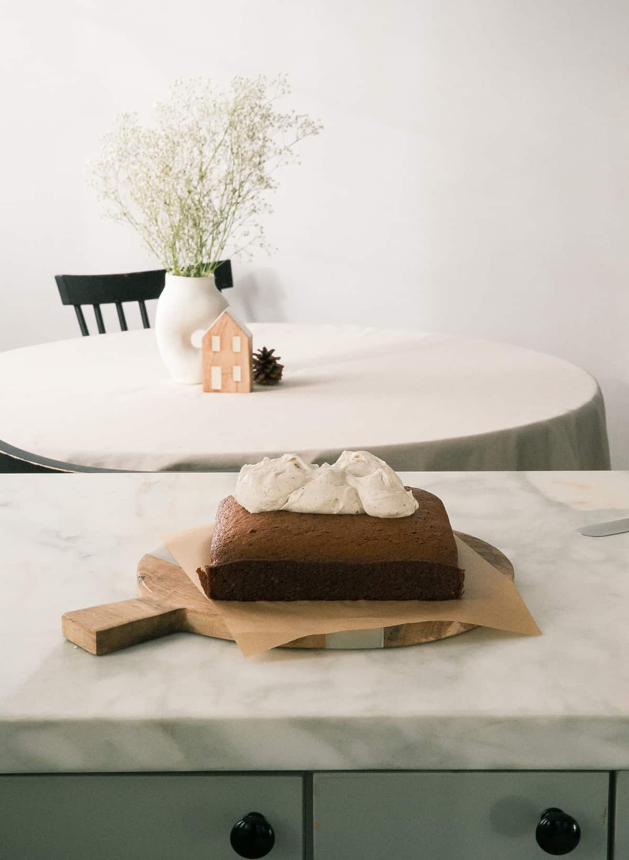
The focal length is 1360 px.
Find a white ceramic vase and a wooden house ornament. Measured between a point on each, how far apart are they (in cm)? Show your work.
White ceramic vase: pixel (186, 323), depth ≈ 223.2 cm
Wooden house ornament: pixel (227, 355), depth ≈ 219.6 cm
Offset in the image plane ≈ 8.9 cm
Depth offset = 223.2 − 219.6 = 3.6 cm
Straight-line distance = √(offset in the image plane² + depth offset²) = √(8.9² + 3.6²) = 9.6 cm
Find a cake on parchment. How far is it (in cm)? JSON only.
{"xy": [331, 536], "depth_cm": 123.7}
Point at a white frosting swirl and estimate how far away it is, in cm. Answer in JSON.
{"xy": [325, 487], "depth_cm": 127.0}
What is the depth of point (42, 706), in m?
1.131
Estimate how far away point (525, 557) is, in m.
1.349
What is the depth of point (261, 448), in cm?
186.1
